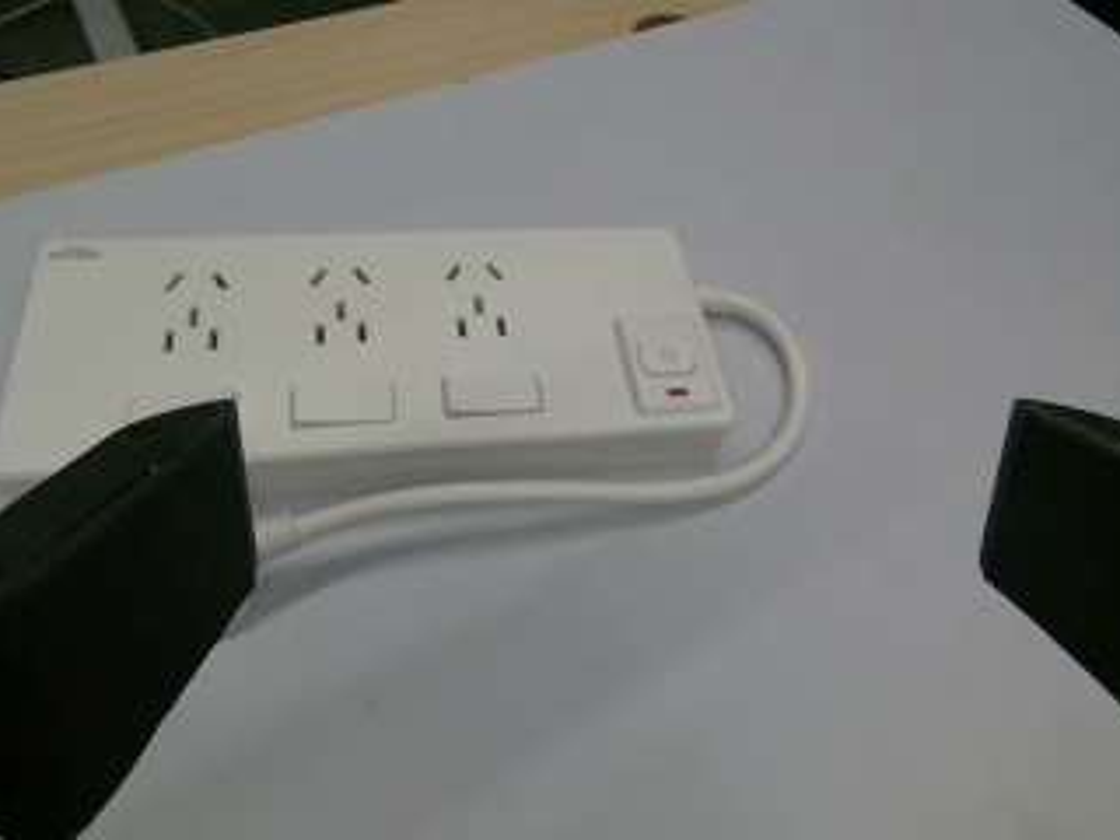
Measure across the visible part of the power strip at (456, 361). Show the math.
Physical span ≈ 20.8 cm
Opposite edges: (13, 372), (713, 356)
Span in pixels = √((713 - 13)² + (372 - 356)²) = 700 px
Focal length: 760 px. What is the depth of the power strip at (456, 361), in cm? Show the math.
Distance from the camera = focal length · physical span / span in pixels = 760 · 20.8 / 700 = 22.6 cm
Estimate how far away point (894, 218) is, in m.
0.336
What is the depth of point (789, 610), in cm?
23.1
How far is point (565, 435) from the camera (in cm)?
22.9
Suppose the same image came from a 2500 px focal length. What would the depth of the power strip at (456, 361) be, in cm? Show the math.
Distance from the camera = focal length · physical span / span in pixels = 2500 · 20.8 / 700 = 74.3 cm
